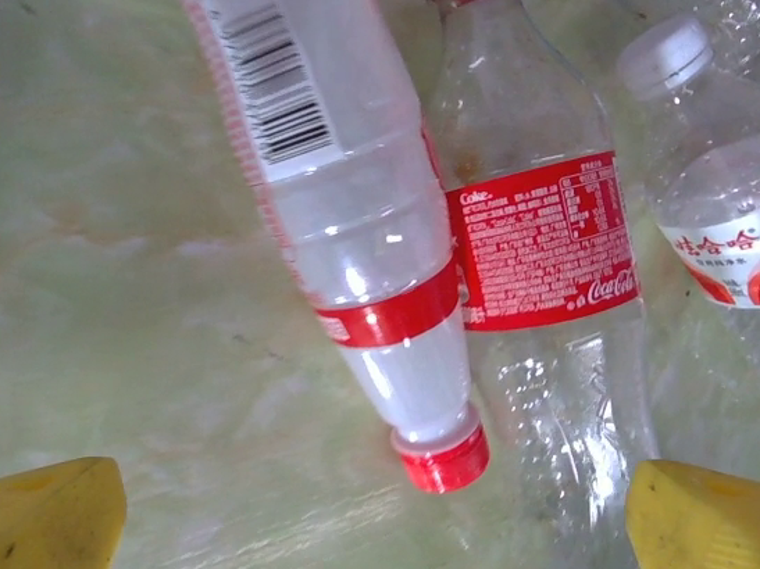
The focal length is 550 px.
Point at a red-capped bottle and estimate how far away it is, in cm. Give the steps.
Location: (354, 226)
Opposite edges: (274, 233), (432, 168)
Apparent size = sqrt((432 - 274)^2 + (233 - 168)^2) = 171 px
True size: about 4.6 cm
Depth = focal length * true size / apparent size = 550 * 4.6 / 171 = 14.8 cm
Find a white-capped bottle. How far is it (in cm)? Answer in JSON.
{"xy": [730, 214], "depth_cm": 21.6}
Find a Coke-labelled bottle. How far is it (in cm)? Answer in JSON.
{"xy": [542, 249], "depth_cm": 15.6}
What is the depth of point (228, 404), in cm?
17.3
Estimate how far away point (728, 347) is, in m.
0.281
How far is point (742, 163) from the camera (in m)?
0.214
